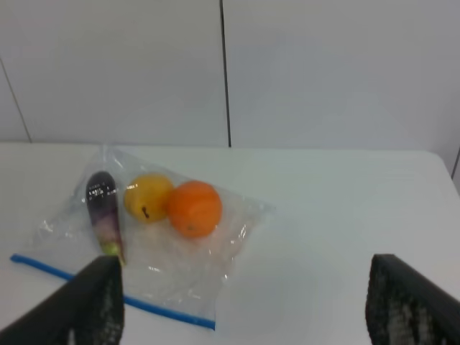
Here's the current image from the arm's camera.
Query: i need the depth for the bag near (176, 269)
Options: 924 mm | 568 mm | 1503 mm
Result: 568 mm
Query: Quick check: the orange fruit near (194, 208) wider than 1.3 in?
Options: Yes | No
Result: Yes
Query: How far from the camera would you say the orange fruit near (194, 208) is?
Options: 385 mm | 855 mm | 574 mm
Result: 574 mm
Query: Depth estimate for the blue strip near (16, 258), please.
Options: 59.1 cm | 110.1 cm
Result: 59.1 cm
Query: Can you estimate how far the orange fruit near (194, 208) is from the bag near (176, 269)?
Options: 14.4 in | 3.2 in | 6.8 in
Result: 3.2 in
